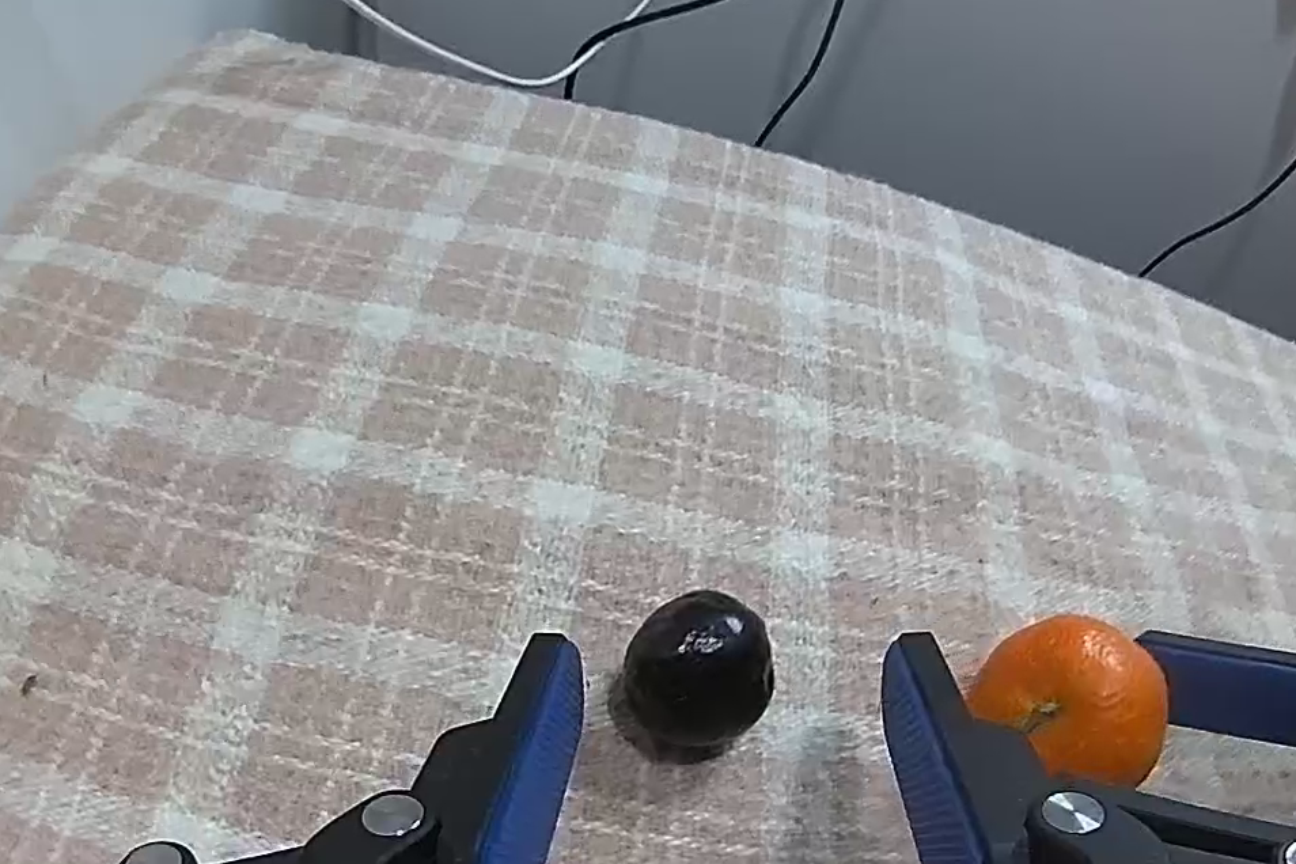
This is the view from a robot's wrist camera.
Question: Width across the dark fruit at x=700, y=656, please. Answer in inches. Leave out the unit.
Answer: 1.0

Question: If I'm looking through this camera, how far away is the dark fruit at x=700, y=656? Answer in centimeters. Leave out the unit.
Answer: 12.4

